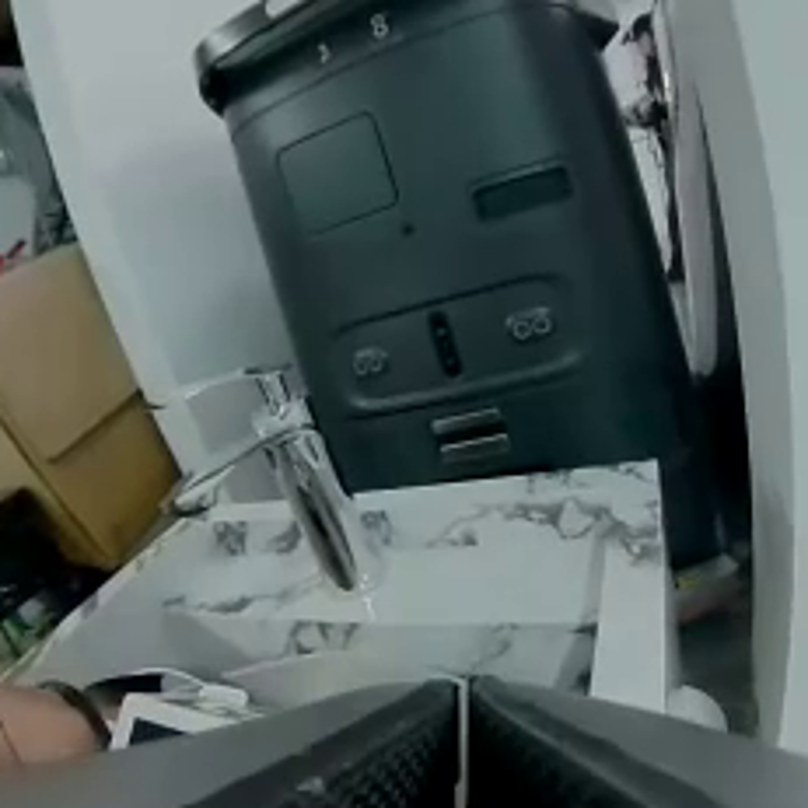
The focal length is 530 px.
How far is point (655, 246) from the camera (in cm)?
66.9
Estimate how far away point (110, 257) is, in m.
0.716
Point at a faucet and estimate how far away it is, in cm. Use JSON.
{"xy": [292, 445], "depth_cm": 33.7}
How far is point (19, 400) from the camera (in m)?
0.624
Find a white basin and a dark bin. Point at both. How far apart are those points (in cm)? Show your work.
White basin: pixel (526, 578), depth ≈ 34.1 cm
Dark bin: pixel (438, 173), depth ≈ 61.2 cm
Offset across the image ≈ 40.9 cm
Depth offset = 61.2 - 34.1 = 27.1 cm
Distance = √(offset across the image² + depth offset²) = √(40.9² + 27.1²) = 49.1 cm
